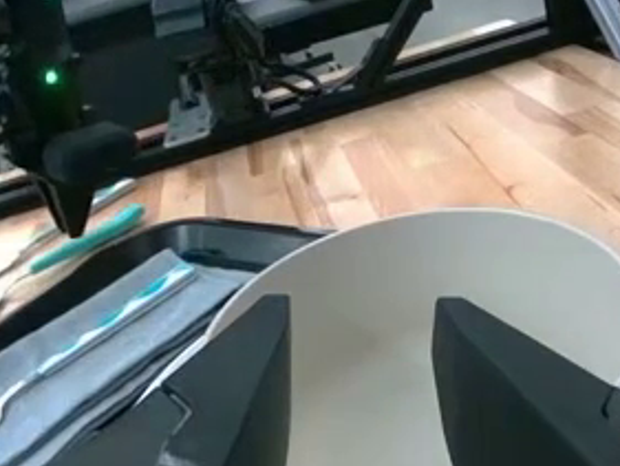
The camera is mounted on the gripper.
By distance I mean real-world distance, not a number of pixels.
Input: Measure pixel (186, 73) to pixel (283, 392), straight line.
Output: Estimated: 66.8 cm.
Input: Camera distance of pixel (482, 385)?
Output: Close to 8.6 cm.
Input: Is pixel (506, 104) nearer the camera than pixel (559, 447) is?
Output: no
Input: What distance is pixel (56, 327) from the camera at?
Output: It's about 47.6 cm away.
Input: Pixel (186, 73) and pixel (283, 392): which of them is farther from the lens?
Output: I'd go with pixel (186, 73).
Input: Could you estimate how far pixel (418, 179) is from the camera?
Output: The camera is 55.4 cm from pixel (418, 179).
